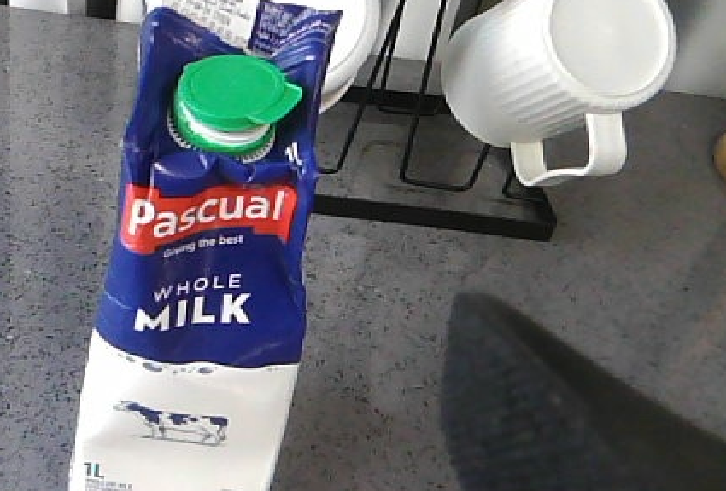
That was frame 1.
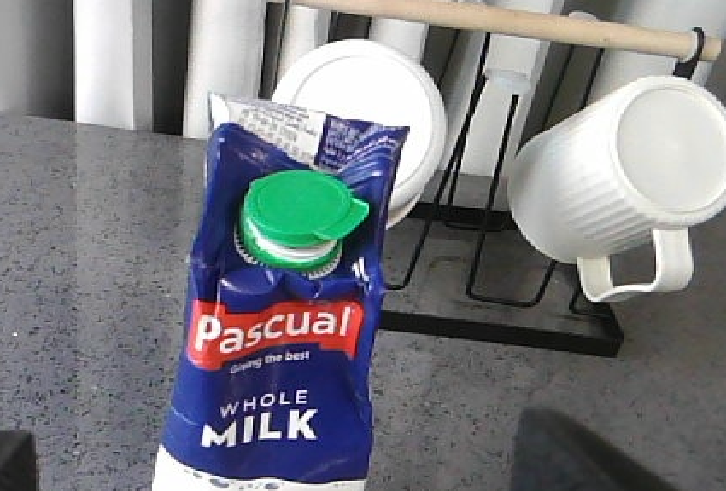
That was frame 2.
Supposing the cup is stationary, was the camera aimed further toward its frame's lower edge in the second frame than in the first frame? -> no
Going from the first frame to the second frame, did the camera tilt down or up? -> up
